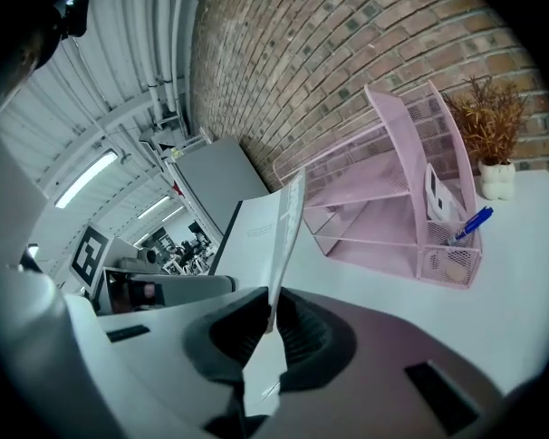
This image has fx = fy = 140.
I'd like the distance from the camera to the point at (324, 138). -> ~21.3 in
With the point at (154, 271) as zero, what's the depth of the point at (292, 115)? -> ~17.5 in
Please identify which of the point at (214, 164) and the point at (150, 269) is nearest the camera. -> the point at (150, 269)
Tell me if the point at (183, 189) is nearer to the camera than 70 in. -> yes
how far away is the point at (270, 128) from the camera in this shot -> ~28.9 in
